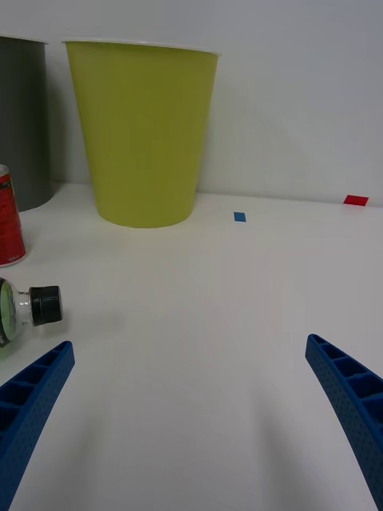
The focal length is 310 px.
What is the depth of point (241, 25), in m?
0.47
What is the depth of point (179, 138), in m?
0.41
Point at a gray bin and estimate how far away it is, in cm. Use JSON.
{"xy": [23, 120], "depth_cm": 42.7}
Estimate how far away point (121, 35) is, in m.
0.47
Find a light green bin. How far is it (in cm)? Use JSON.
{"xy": [144, 132], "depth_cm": 38.4}
